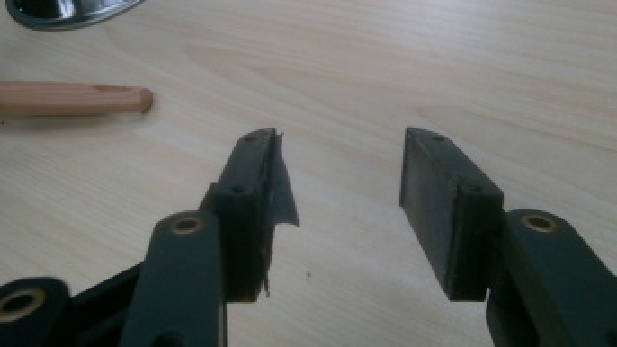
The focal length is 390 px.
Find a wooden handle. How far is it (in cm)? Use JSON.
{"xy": [31, 99], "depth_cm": 21.4}
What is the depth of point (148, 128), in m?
0.216
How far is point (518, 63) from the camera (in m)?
0.201
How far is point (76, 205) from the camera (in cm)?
19.7
